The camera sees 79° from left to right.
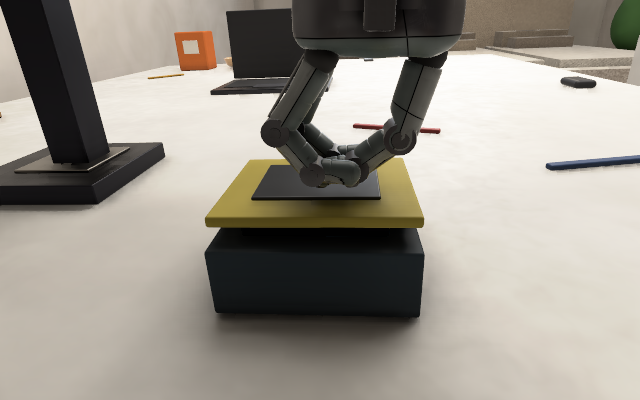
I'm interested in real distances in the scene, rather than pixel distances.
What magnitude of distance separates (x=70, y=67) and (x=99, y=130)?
0.085 meters

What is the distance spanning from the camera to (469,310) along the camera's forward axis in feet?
0.862

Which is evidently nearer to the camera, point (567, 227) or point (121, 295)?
point (121, 295)

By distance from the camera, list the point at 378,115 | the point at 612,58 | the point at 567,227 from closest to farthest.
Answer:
the point at 567,227, the point at 378,115, the point at 612,58

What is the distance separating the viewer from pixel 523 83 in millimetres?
1147

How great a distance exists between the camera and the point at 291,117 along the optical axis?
8.84 inches

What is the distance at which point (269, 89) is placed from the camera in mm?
1160

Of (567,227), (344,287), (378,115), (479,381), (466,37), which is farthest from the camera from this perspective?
(466,37)

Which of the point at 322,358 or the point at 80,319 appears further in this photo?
the point at 80,319

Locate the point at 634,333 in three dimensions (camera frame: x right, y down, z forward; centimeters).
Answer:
(19.2, 8.2, 23.8)

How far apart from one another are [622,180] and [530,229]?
19.3cm

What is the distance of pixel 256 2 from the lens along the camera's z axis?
5.326 metres

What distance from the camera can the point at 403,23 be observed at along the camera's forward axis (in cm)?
19.2

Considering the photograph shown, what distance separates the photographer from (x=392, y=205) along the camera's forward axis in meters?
0.255

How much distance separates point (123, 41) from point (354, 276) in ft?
8.526

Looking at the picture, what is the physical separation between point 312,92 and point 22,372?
0.236 m

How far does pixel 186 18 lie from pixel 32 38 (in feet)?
10.329

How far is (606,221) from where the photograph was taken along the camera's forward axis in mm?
367

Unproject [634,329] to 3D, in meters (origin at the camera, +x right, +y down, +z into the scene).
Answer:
(0.195, 0.080, 0.241)

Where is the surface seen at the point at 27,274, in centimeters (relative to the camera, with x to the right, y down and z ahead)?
(-24.4, 6.2, 32.5)

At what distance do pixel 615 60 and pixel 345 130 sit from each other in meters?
3.123

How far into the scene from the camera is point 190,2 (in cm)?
328.0

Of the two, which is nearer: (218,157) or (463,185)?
(463,185)
